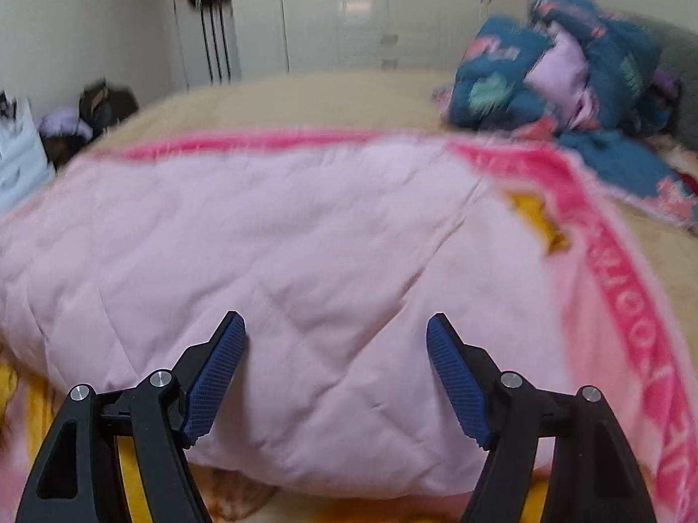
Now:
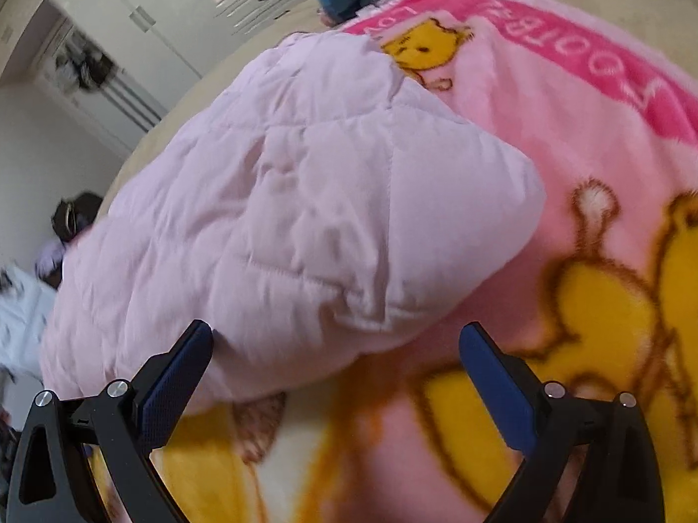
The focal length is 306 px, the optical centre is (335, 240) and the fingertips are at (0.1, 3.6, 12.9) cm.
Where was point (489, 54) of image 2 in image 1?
[572, 275]
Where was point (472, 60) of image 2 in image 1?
[558, 273]
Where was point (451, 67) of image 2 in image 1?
[539, 268]
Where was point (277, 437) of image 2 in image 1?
[259, 511]
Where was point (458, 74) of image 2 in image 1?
[542, 280]
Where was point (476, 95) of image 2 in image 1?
[548, 312]
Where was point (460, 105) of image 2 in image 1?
[533, 313]
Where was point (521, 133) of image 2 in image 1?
[564, 369]
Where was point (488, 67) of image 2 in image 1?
[567, 289]
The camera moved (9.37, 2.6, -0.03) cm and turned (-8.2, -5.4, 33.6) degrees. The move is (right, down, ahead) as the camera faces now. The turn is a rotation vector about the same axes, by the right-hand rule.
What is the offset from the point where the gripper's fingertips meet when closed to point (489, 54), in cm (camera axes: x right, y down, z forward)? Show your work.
Match in image 1: (572, 275)
Lens distortion: too large to triangulate
Depth by eye ≈ 20.9 cm
Right of the camera ≈ 13.6 cm
Down from the camera ≈ -16.5 cm
From the fingertips = (right, down, depth) − fingertips = (13.6, -16.5, 20.9) − (0.1, 3.6, 12.9) = (13.5, -20.1, 8.0) cm
Between the fingers? no
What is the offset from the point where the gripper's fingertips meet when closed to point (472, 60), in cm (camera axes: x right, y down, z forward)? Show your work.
Match in image 1: (558, 273)
Lens distortion: too large to triangulate
Depth by eye ≈ 21.3 cm
Right of the camera ≈ 11.9 cm
Down from the camera ≈ -15.7 cm
From the fingertips = (right, down, depth) − fingertips = (11.9, -15.7, 21.3) − (0.1, 3.6, 12.9) = (11.8, -19.3, 8.4) cm
Between the fingers? no
